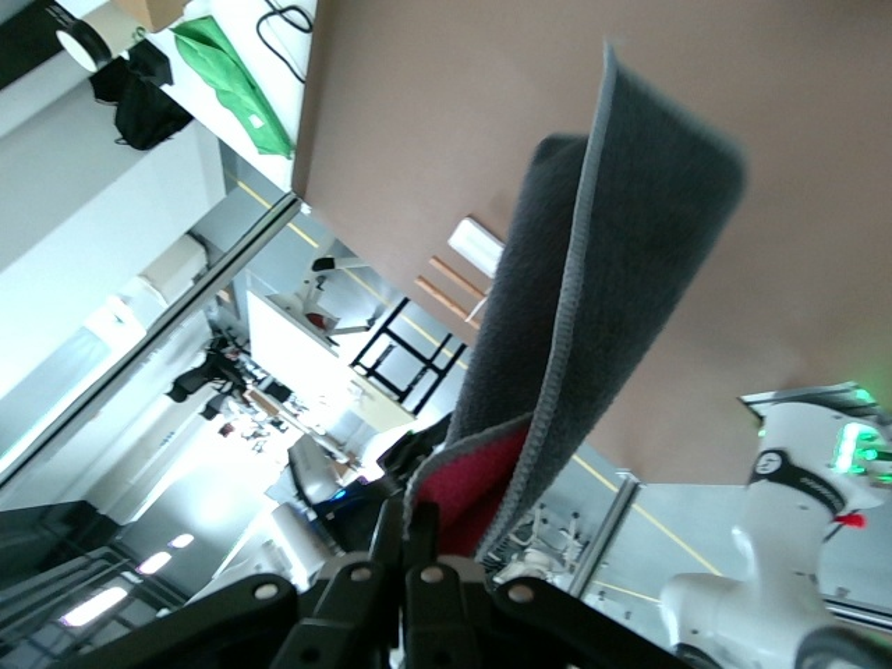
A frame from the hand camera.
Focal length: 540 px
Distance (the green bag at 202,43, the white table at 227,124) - 24.7 cm
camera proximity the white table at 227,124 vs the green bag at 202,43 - the green bag
